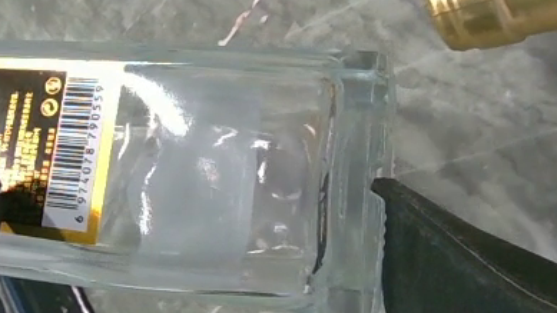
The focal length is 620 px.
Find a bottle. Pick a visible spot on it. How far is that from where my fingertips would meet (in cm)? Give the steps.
Where the fingertips would meet: pixel (180, 188), depth: about 14.9 cm
Bottle: pixel (186, 162), depth: about 14.0 cm
Forward = object depth - fingertip depth = 14.0 - 14.9 = -0.9 cm
Right of the fingertips: about 0.2 cm
Down from the fingertips: about -0.7 cm
Distance = sqrt(forward^2 + right^2 + down^2) = sqrt((-0.9)^2 + 0.2^2 + (-0.7)^2) = 1.2 cm
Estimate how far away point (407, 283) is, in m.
0.116
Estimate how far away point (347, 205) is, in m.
0.132
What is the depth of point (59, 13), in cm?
35.4
